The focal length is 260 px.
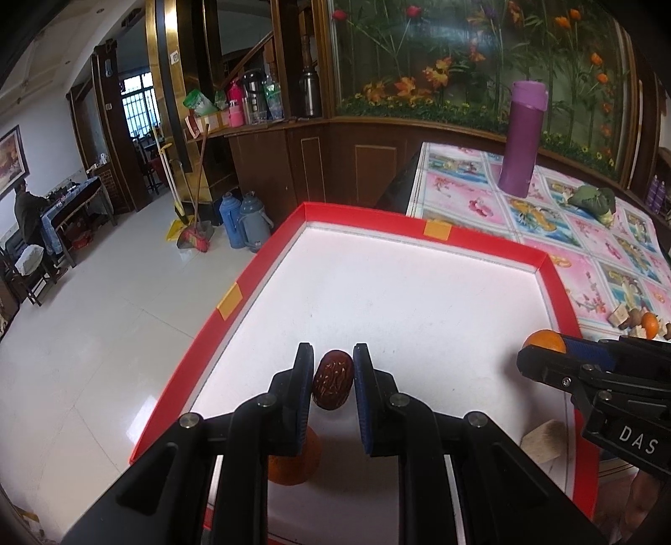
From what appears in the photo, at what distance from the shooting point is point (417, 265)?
21.8 cm

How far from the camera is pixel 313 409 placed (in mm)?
132

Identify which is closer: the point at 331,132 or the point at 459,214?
the point at 459,214

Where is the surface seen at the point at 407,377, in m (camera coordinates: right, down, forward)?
(0.045, 0.057, 0.145)

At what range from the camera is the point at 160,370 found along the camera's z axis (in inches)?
38.78

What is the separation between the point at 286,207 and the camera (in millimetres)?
1505

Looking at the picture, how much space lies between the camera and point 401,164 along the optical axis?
4.004ft

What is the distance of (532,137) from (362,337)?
0.435 meters

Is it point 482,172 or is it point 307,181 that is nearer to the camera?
point 482,172

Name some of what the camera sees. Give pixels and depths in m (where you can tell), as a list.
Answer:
- floor (84, 336)
- red-rimmed white tray (420, 224): 0.227 m
- dark red date (331, 384): 0.107 m

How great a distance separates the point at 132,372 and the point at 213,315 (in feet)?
4.332

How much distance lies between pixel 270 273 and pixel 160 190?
12.591 feet

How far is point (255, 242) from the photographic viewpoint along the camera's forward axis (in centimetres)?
154.4

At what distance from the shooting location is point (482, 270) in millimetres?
212

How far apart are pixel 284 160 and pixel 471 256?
1.292 m

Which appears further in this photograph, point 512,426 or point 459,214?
point 459,214

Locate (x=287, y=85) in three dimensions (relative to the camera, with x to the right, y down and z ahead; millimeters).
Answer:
(-247, -1089, 1098)

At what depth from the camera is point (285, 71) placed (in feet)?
3.396
